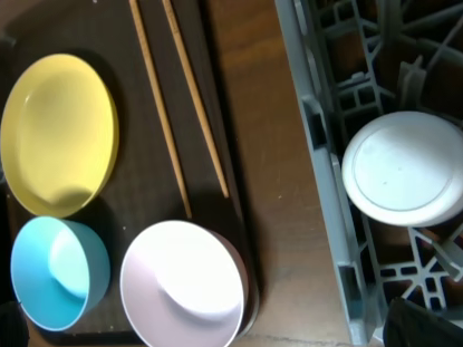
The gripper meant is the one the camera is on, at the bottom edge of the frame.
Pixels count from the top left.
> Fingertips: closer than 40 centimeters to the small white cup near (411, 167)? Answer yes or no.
yes
